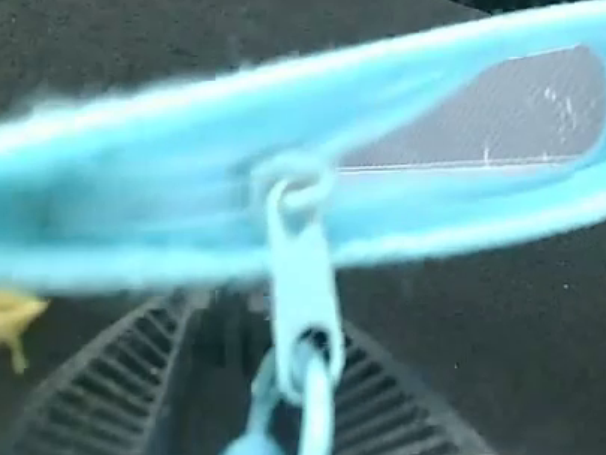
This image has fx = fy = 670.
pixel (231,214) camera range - 127 millimeters
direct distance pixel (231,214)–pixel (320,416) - 44 millimeters
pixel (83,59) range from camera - 328 millimeters
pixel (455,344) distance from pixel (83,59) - 221 millimeters
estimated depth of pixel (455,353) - 247 millimeters
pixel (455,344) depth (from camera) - 250 millimeters
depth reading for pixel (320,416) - 99 millimeters
